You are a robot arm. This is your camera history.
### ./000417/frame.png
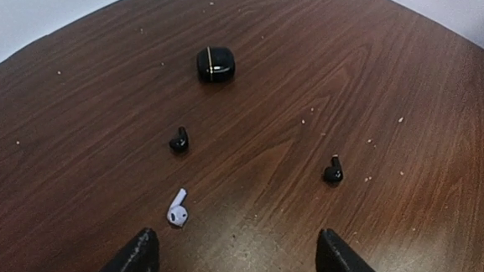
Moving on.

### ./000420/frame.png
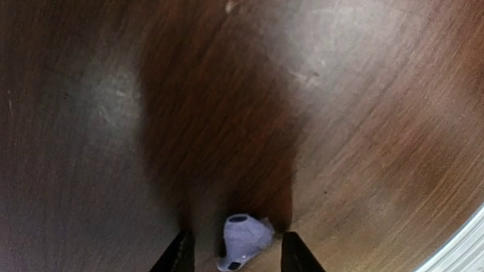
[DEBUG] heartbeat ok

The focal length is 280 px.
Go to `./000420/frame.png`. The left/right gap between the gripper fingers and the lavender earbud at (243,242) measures 0.2 cm to the right.
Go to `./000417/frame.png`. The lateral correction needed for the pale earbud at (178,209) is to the left.
